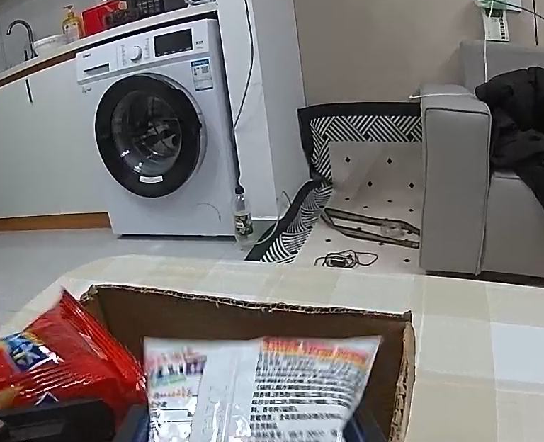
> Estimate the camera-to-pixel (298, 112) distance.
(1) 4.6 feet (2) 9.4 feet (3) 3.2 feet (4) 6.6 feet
(4)
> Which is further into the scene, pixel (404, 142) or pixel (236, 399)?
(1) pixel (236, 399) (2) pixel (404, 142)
(2)
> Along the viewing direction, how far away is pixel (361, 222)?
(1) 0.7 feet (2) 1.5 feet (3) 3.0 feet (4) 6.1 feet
(4)
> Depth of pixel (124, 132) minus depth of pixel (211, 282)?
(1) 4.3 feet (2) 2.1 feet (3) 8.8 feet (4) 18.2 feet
(1)
